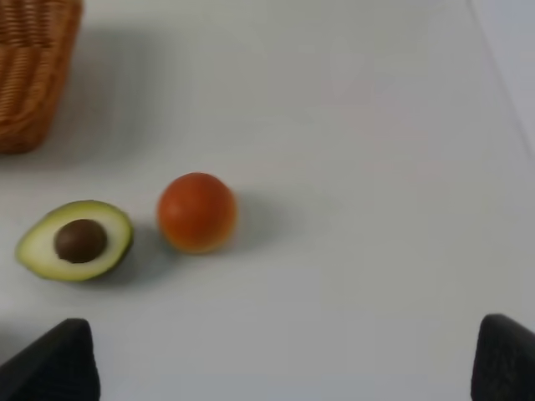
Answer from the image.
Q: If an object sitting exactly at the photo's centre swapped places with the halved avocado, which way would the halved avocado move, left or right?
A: right
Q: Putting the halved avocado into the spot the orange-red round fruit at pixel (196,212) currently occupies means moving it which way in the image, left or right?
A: right
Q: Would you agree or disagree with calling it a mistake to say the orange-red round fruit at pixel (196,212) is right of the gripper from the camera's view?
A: agree
